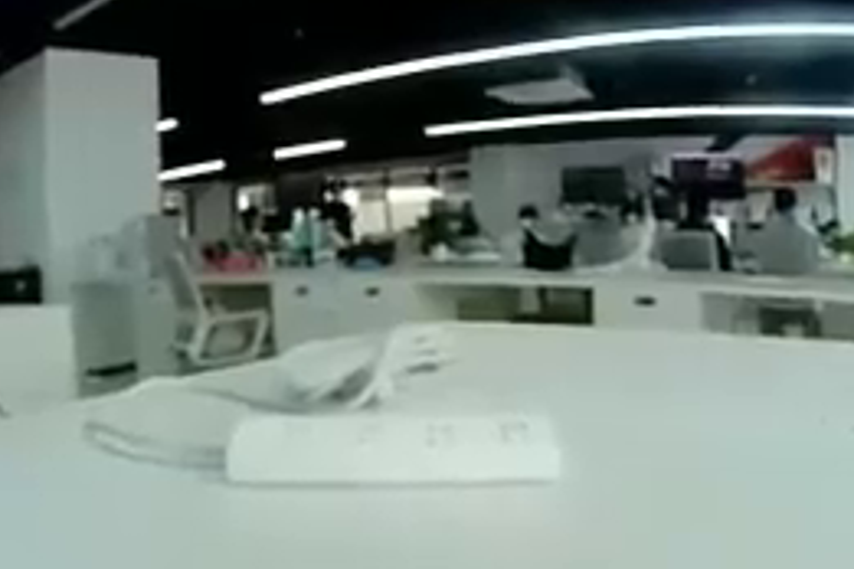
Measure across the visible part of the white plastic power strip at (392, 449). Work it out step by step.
Actual size ≈ 20.8 cm
Edges: (227, 449), (557, 449)
Size in pixels = 557 − 227 = 330 px
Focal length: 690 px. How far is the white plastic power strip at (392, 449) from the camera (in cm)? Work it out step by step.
Depth = focal length × actual size / size in pixels = 690 × 20.8 / 330 = 43.5 cm
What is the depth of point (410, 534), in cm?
34.9
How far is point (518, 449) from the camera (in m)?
0.415
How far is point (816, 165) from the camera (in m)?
4.224
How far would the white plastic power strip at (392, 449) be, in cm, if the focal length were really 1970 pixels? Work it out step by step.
Depth = focal length × actual size / size in pixels = 1970 × 20.8 / 330 = 124.2 cm
